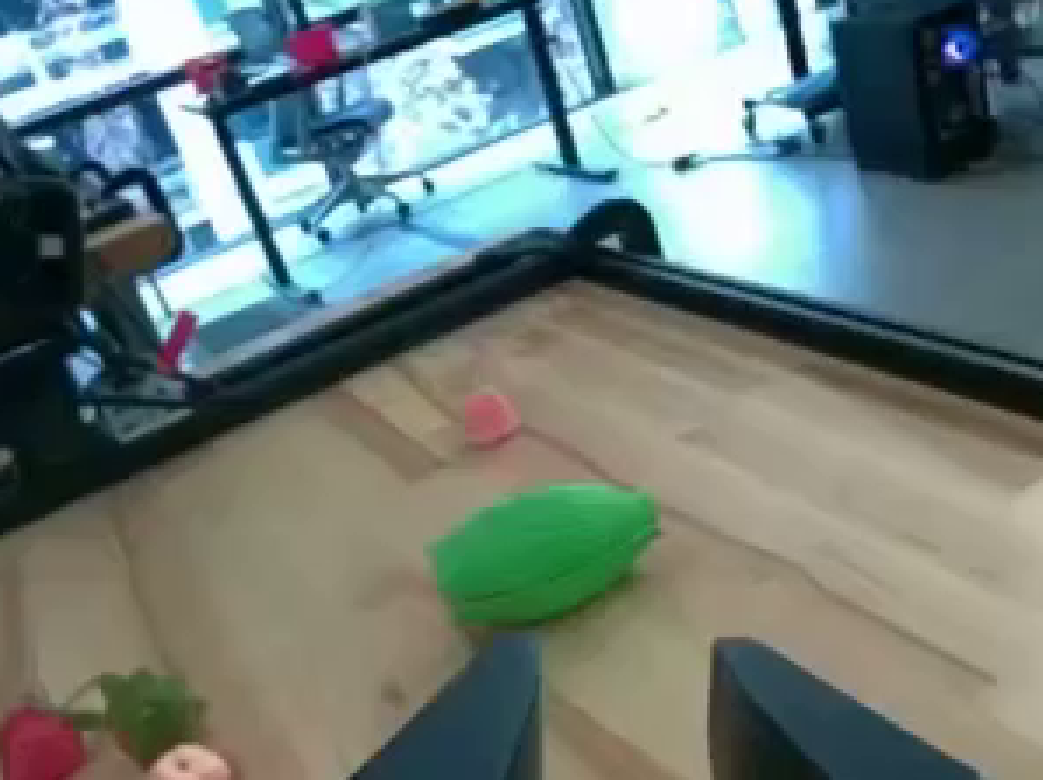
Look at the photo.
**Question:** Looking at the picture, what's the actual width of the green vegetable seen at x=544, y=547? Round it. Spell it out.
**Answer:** Five centimetres

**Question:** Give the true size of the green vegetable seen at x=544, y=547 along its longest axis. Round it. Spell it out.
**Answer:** Nine centimetres

